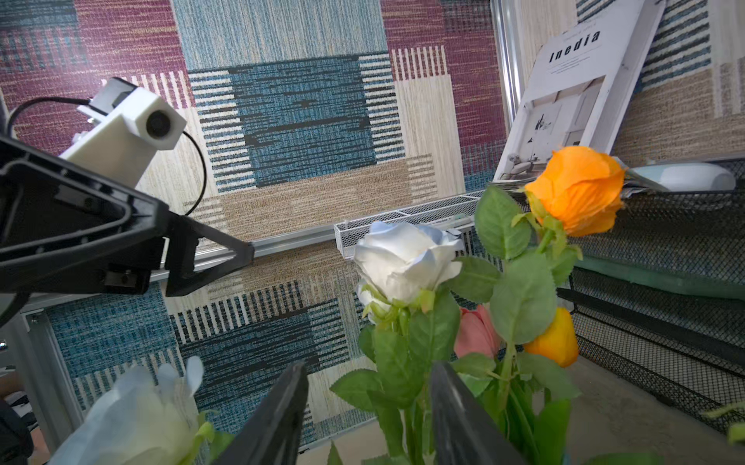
Centring the orange tulip at pixel x=552, y=341 horizontally in the photo means moving it to the left.
To avoid the pink tulip at pixel x=476, y=334, the gripper should sidestep left.
